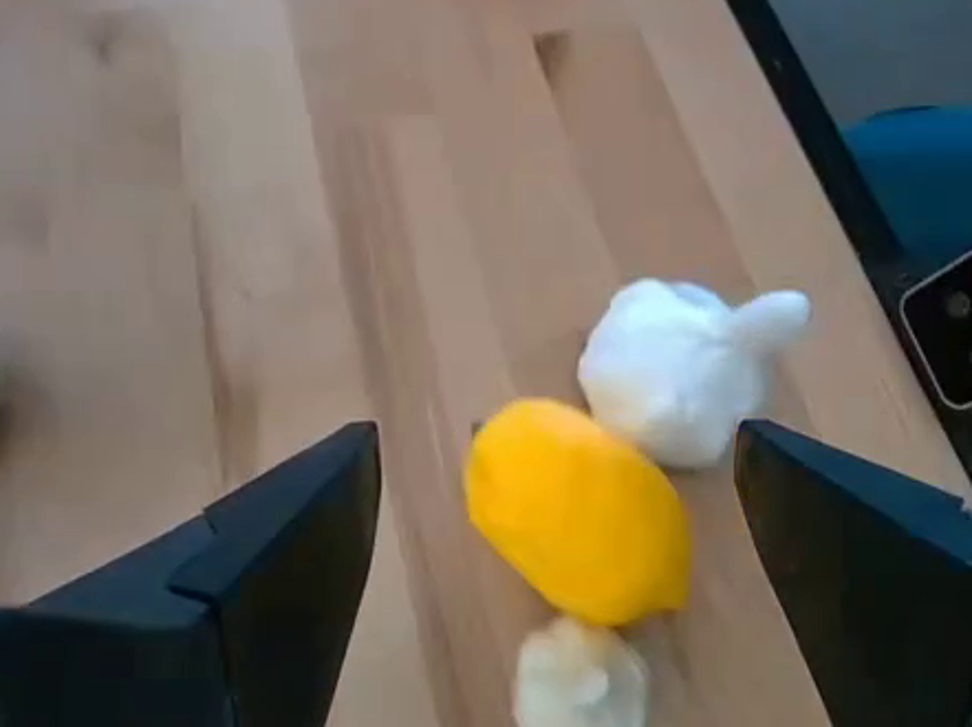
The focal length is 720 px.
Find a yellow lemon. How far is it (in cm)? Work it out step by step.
Position in the image: (571, 498)
Opposite edges: (489, 420), (676, 607)
Size in pixels = √((676 - 489)² + (607 - 420)²) = 264 px
True size ≈ 6.8 cm
Depth = focal length × true size / size in pixels = 720 × 6.8 / 264 = 18.5 cm
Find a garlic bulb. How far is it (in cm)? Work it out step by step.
Position in the image: (582, 677)
Opposite edges: (516, 674), (646, 674)
Size in pixels = 646 - 516 = 130 px
True size ≈ 3.4 cm
Depth = focal length × true size / size in pixels = 720 × 3.4 / 130 = 18.8 cm
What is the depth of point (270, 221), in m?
0.252
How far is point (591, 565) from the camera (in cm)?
17.3
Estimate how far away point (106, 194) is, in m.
0.251
